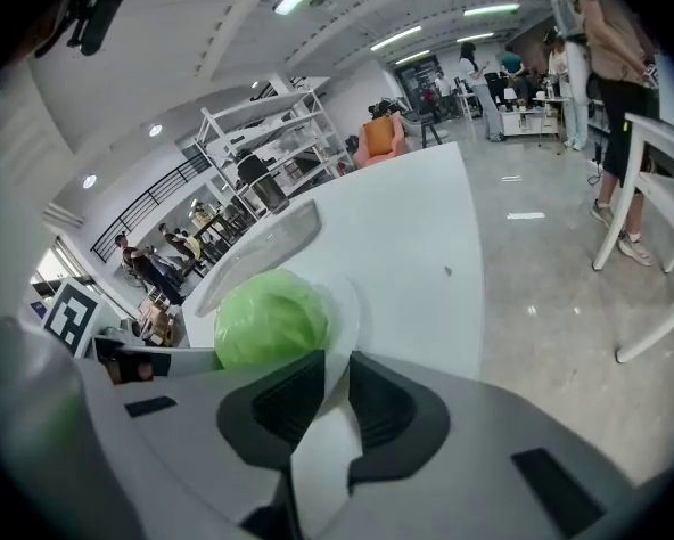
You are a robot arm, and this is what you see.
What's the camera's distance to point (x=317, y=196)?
Approx. 48.8 centimetres.
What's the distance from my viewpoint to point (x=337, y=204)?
Approx. 35.1 centimetres.
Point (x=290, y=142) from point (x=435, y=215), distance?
Approx. 266.1 centimetres.
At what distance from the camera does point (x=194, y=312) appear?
Approx. 37.8 centimetres.
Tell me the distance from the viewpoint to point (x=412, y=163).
Approx. 31.8 centimetres.
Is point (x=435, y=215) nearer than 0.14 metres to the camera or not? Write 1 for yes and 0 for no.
0
